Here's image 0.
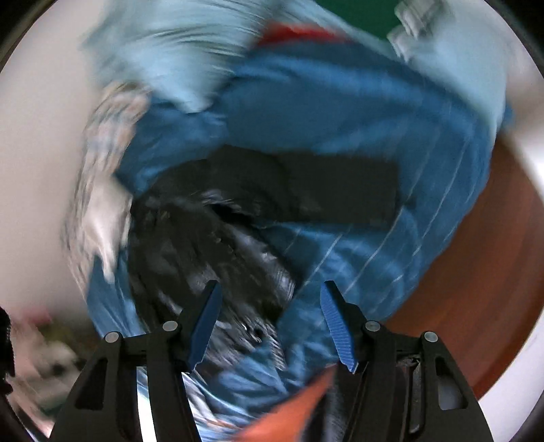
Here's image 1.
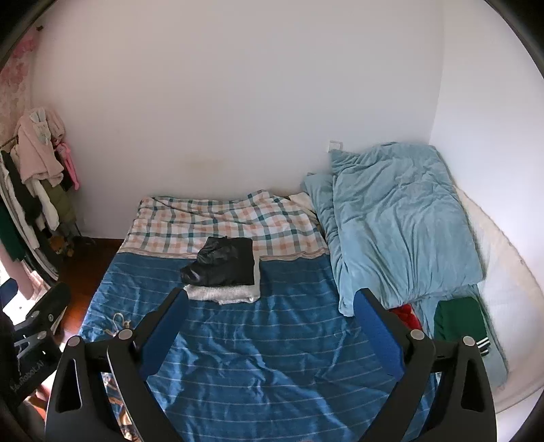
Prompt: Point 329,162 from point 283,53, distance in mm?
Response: Straight line: 937 millimetres.

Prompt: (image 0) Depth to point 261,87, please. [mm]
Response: The camera is 627 millimetres from point 261,87.

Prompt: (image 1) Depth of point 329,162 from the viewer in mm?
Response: That's 1587 millimetres.

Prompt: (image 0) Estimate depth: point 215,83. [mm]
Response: The depth is 624 millimetres.

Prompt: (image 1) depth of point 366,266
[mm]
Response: 1105 millimetres.

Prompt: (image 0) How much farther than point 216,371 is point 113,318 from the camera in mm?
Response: Point 113,318 is 198 millimetres farther back.

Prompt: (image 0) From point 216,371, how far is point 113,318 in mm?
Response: It comes to 660 millimetres.

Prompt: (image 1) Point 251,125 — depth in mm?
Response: Depth: 1319 millimetres.

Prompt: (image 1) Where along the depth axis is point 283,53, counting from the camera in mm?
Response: I'd estimate 963 millimetres.

